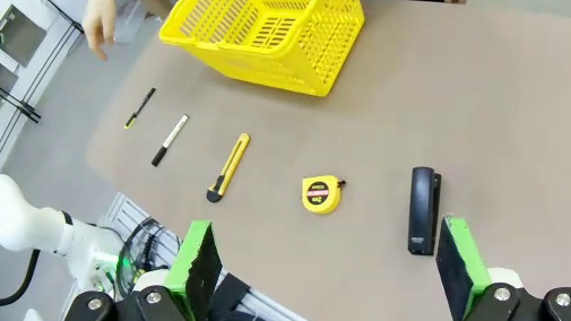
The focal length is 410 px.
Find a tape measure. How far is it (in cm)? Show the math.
Location: (321, 193)
Opposite edges: (323, 175), (323, 214)
Size in the image = 214 - 175 = 39 px
Actual size ~ 6.0 cm
Distance = focal length * actual size / size in the image = 410 * 6.0 / 39 = 63.1 cm
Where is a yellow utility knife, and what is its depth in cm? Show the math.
Location: (227, 165)
Opposite edges: (209, 201), (249, 137)
Size in the image = sqrt((249 - 209)**2 + (201 - 137)**2) = 75 px
Actual size ~ 14.3 cm
Distance = focal length * actual size / size in the image = 410 * 14.3 / 75 = 78.2 cm
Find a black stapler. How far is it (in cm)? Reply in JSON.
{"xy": [423, 209], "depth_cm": 51.3}
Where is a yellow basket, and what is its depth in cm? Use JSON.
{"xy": [267, 15], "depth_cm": 93.4}
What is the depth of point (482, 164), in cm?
55.5
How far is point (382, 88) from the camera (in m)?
0.699
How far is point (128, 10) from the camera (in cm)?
305.7
